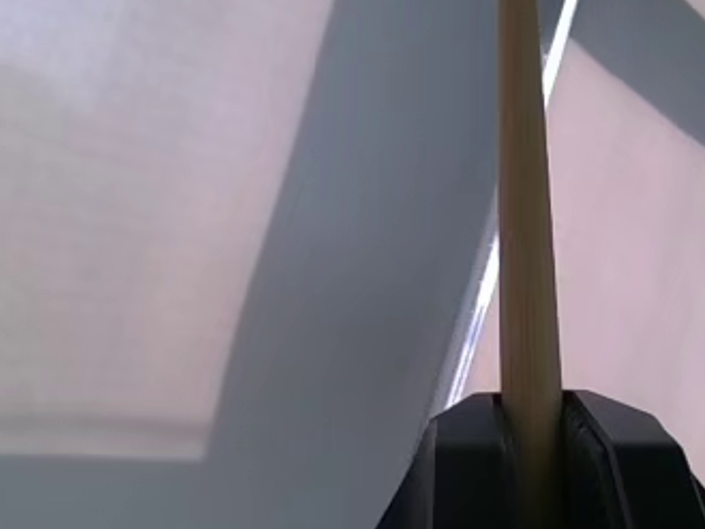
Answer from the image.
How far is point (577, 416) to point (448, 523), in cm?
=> roughly 2.6 centimeters
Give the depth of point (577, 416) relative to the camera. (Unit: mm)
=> roughly 86 millimeters
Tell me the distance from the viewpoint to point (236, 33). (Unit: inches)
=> roughly 37.7 inches
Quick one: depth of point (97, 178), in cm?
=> roughly 91.8 centimeters
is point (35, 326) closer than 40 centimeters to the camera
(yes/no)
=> no
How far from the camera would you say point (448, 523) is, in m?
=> roughly 0.066 meters
